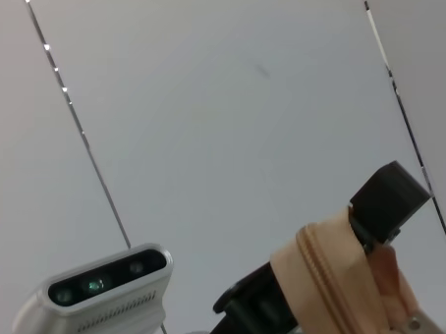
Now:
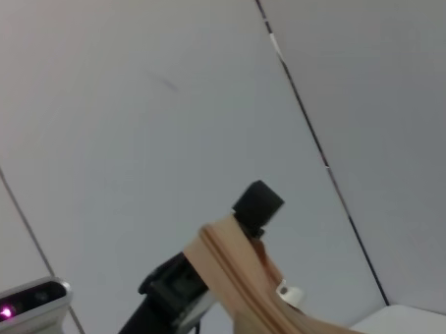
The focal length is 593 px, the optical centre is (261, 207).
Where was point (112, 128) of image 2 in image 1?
[199, 108]
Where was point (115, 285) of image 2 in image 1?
[189, 272]
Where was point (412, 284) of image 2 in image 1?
out of view
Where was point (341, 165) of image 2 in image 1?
[439, 165]
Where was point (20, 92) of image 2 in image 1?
[110, 66]
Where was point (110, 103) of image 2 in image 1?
[199, 83]
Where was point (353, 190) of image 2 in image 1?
out of view
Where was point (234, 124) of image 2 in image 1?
[326, 112]
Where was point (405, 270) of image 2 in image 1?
out of view
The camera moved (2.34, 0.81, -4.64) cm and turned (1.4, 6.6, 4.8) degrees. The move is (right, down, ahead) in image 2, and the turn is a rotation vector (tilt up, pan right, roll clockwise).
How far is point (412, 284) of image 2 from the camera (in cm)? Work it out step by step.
In image 1: out of view, so can't triangulate
Depth by eye ≈ 84.0 cm
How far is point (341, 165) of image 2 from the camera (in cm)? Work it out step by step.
In image 1: (439, 165)
Lens distortion: small
With the camera's turn undone = (439, 165) rotated by (-1.4, -6.6, -4.8) degrees = (363, 169)
Disparity in x = 363 − 341 = 22 px
Pixels from centre = 363 − 261 = 102 px
Depth = (focal length × move right − pixels from centre × move ahead) / disparity = (593 × 2.34 − 102 × (-4.64)) / 22 = (1387.62 − (-473.28)) / 22 = 1860.9 / 22 = 84.6 cm
